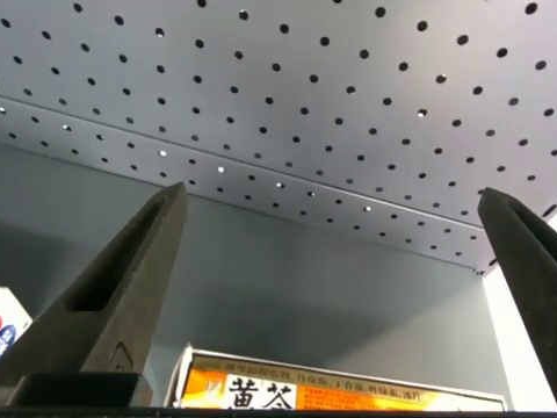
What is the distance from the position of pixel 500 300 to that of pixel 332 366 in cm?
17.7

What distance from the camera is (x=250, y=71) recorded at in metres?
0.239

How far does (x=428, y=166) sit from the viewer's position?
0.265 metres

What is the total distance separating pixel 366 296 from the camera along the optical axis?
299mm

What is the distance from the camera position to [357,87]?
0.761ft

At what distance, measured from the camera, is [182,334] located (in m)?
0.255

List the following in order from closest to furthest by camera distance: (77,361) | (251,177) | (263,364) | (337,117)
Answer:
(77,361), (263,364), (337,117), (251,177)

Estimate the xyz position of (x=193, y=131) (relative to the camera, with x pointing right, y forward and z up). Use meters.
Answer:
(-0.062, 0.284, 0.057)

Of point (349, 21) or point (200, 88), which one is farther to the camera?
point (200, 88)

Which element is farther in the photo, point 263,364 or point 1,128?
point 1,128

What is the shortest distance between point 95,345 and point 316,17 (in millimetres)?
195

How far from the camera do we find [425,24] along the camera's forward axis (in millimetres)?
197

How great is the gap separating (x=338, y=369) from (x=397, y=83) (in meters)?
0.192

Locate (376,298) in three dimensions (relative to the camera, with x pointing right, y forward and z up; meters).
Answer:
(0.078, 0.299, -0.072)

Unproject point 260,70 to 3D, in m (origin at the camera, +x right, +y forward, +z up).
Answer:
(-0.011, 0.237, 0.086)

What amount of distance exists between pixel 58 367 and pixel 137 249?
0.034 m

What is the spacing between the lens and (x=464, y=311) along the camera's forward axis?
30.8 cm

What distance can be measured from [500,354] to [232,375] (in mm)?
228

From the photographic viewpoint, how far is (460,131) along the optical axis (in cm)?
23.9

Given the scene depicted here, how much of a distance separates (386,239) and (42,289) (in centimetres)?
26.2

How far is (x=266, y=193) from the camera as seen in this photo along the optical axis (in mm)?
315

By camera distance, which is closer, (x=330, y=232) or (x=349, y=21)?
(x=349, y=21)

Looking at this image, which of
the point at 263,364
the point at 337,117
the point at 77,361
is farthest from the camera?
the point at 337,117
